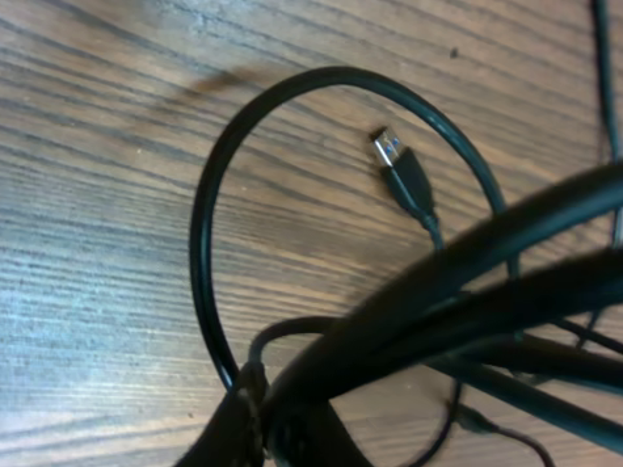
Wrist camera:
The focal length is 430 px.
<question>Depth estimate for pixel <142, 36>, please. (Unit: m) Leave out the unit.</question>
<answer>0.130</answer>
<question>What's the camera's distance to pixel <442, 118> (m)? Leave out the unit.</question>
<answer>0.183</answer>
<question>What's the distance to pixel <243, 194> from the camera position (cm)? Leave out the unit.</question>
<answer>16.6</answer>
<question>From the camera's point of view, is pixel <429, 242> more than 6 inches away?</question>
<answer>Yes.</answer>
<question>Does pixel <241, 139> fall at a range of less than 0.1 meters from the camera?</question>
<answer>No.</answer>
